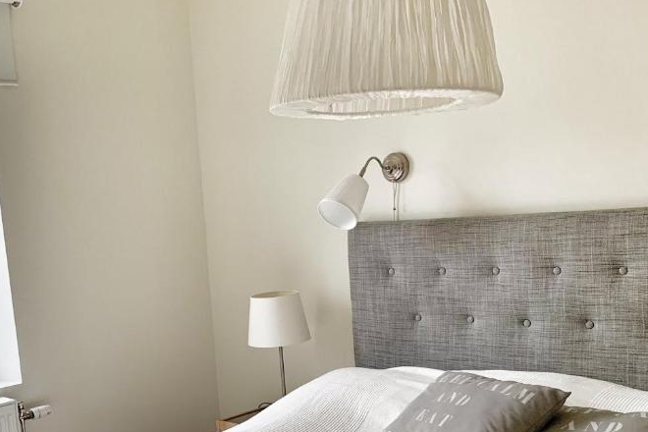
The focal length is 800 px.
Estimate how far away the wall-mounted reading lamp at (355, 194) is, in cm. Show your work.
Opposite edges: (327, 223), (403, 152)
True span ≈ 34.1 cm
Apparent span = sqrt((403 - 327)^2 + (223 - 152)^2) = 104 px
Depth = focal length * true span / apparent span = 800 * 34.1 / 104 = 262.3 cm
